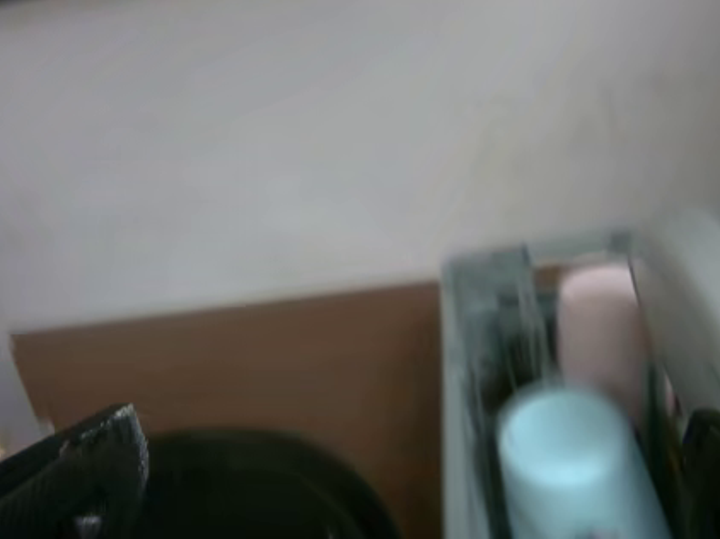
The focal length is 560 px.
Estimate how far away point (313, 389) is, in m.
0.487
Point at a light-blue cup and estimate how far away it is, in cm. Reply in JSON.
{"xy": [577, 485], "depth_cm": 21.5}
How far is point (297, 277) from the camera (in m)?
0.674
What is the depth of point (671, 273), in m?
0.186
